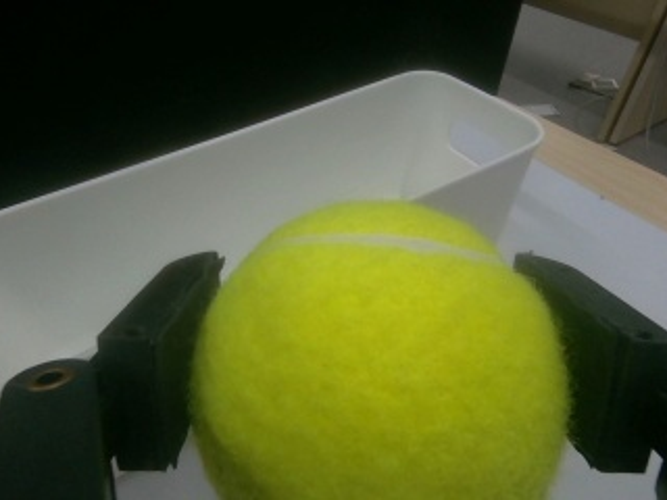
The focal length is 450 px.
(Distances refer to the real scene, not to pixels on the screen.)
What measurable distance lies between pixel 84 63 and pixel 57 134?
0.178 m

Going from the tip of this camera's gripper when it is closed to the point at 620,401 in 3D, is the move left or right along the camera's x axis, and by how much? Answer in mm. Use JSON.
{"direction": "right", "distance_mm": 36}

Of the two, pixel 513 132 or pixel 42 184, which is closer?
pixel 513 132

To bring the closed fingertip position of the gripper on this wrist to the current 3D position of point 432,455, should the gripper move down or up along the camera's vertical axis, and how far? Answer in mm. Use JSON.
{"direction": "down", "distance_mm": 18}

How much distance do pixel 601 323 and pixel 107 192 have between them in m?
0.208

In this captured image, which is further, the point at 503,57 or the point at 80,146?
the point at 503,57

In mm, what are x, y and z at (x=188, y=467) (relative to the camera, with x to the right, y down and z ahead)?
(-67, 101, 207)

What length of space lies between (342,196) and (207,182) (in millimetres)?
96

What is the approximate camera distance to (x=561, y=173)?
0.364 metres

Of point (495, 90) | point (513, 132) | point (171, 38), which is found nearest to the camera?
point (513, 132)

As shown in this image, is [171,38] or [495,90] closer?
[171,38]

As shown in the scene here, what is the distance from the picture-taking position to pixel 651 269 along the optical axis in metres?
0.291

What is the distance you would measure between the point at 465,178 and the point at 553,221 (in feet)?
0.504

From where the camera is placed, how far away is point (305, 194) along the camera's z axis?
28.0cm

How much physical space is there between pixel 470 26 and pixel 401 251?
4.518 ft

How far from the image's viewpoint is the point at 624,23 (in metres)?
1.371

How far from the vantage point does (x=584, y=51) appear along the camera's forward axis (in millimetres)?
2088

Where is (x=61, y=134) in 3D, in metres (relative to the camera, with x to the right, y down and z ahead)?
(-0.621, -0.264, 1.016)

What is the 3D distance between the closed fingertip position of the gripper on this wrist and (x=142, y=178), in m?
0.149

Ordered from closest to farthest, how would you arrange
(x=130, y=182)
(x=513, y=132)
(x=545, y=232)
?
(x=130, y=182), (x=513, y=132), (x=545, y=232)

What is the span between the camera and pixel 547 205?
1.107 feet

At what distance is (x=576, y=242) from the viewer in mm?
309

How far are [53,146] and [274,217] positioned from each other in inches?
38.95

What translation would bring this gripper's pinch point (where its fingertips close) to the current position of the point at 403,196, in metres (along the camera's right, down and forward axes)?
(0.044, -0.045, 0.220)

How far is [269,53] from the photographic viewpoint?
1152 mm

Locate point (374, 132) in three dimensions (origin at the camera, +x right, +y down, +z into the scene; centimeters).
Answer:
(2.5, -7.4, 28.5)

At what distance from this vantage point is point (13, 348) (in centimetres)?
20.7
